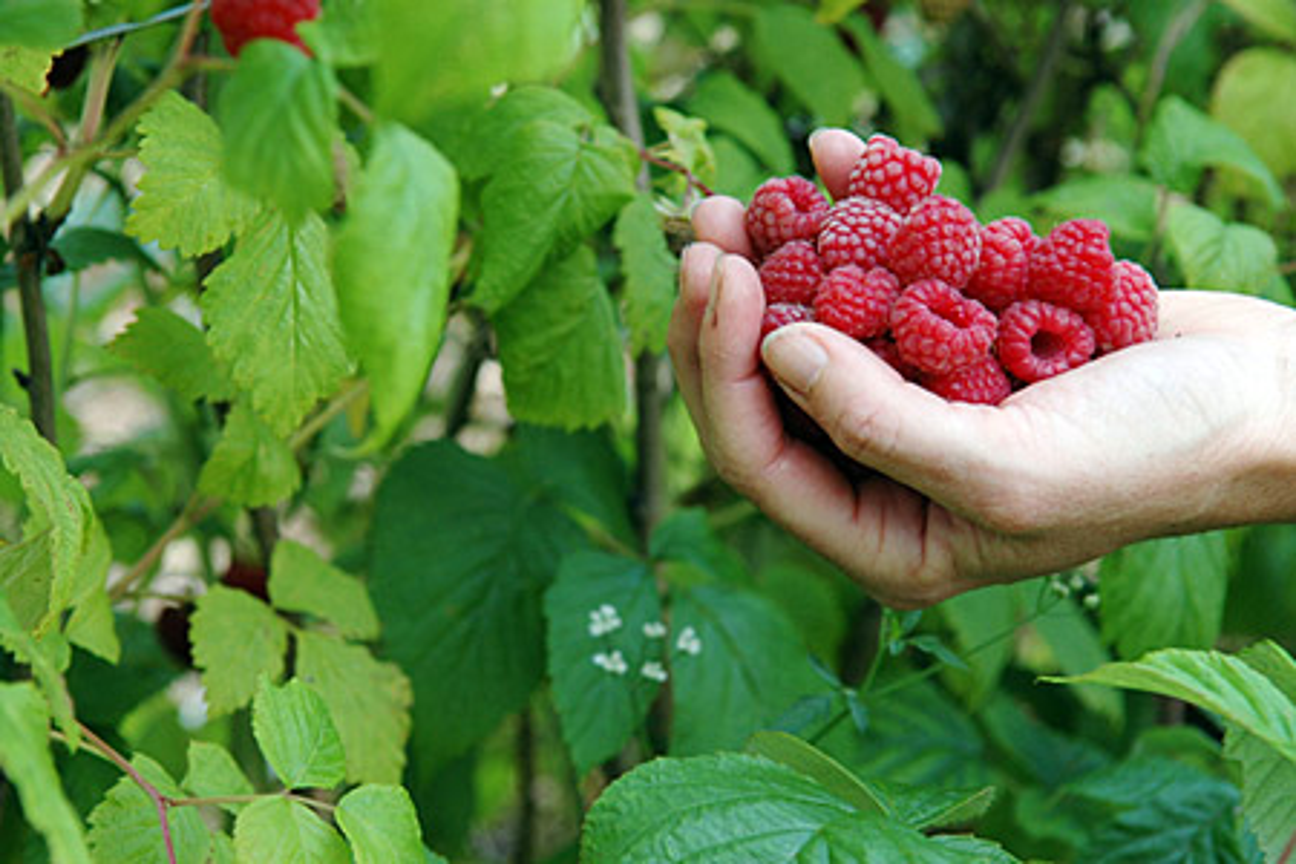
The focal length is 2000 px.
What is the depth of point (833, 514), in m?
0.46
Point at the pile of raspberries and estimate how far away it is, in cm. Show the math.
Pixel: (943, 280)
Edge pixels: (747, 226), (1153, 335)
Span in the image = sqrt((1153 - 747)**2 + (335 - 226)**2) = 420 px
Physical span ~ 9.5 cm
Distance = focal length * physical span / span in the image = 2000 * 9.5 / 420 = 45.2 cm
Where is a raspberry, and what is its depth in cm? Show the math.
Pixel: (1044, 341)
Edge pixels: (1000, 338), (1092, 341)
Span in the image = sqrt((1092 - 1000)**2 + (341 - 338)**2) = 92 px
Physical span ~ 2.1 cm
Distance = focal length * physical span / span in the image = 2000 * 2.1 / 92 = 45.7 cm
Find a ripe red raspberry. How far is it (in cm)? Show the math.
Pixel: (940, 329)
Edge pixels: (891, 312), (989, 347)
Span in the image = sqrt((989 - 891)**2 + (347 - 312)**2) = 104 px
Physical span ~ 2.2 cm
Distance = focal length * physical span / span in the image = 2000 * 2.2 / 104 = 42.3 cm
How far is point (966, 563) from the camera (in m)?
0.46
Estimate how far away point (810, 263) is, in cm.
44.8
